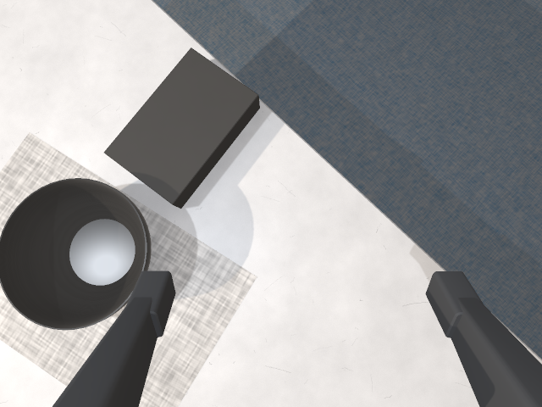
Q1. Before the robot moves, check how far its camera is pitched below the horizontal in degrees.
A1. 82

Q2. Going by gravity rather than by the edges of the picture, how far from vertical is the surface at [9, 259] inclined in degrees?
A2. 10

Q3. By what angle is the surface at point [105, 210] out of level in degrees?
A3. 41

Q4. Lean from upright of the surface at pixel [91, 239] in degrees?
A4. 90

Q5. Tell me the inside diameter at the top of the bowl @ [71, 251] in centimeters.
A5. 14.1

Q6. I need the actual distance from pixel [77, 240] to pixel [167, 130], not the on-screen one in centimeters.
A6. 16.3

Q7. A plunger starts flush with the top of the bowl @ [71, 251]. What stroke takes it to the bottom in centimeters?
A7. 5.9

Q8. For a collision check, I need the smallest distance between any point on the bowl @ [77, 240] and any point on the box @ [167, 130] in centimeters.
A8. 2.3

